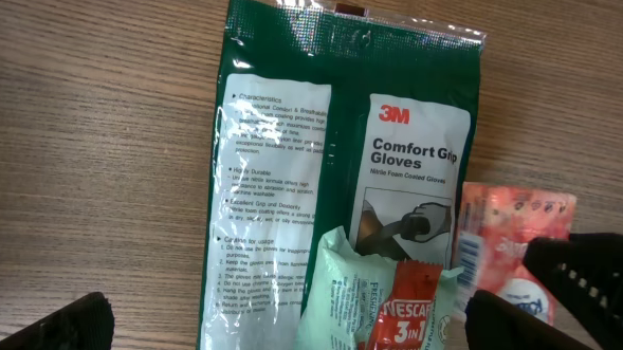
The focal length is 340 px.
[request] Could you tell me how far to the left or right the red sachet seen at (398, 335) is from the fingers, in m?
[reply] 0.042 meters right
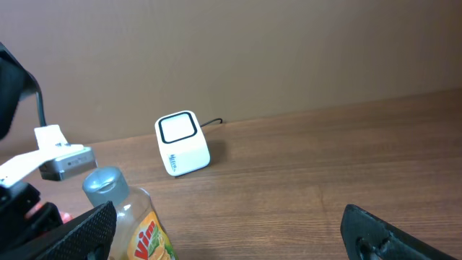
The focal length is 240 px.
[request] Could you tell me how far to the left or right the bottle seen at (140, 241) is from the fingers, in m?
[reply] 0.079 meters left
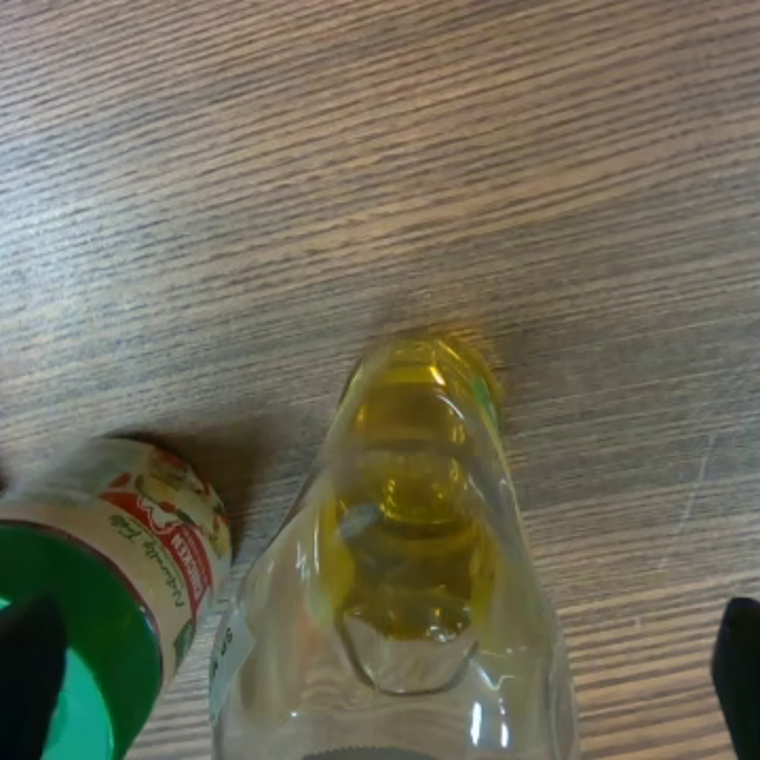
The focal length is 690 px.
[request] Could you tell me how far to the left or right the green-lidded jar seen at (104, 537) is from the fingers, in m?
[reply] 0.066 meters left
